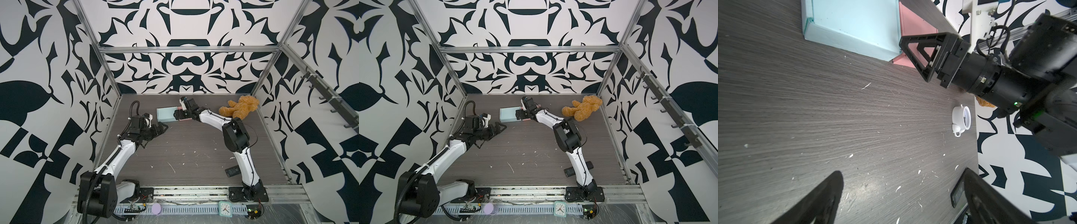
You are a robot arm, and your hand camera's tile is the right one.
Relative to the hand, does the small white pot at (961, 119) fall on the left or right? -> right
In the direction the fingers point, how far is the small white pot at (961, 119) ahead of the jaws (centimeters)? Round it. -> 33
